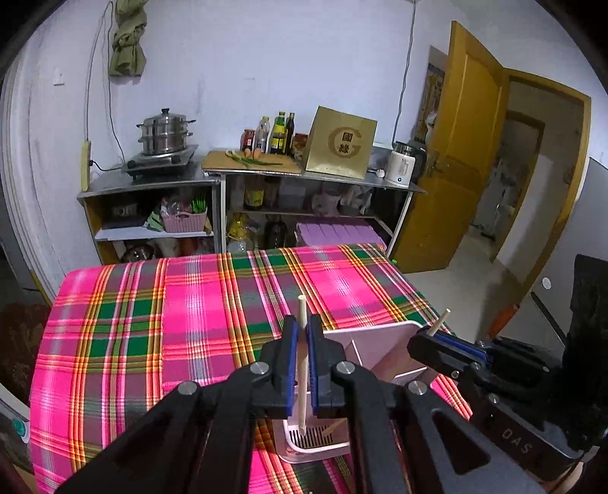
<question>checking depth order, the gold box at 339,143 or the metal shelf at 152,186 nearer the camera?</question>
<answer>the metal shelf</answer>
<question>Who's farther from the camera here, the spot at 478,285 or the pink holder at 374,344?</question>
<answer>the spot at 478,285</answer>
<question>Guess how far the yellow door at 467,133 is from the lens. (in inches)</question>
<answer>42.5 inches</answer>
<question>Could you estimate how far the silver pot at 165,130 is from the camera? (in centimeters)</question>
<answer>81.3 centimeters</answer>
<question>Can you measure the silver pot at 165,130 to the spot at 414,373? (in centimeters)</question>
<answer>118.8 centimeters</answer>
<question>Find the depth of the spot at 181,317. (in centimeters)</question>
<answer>33.1 centimeters</answer>
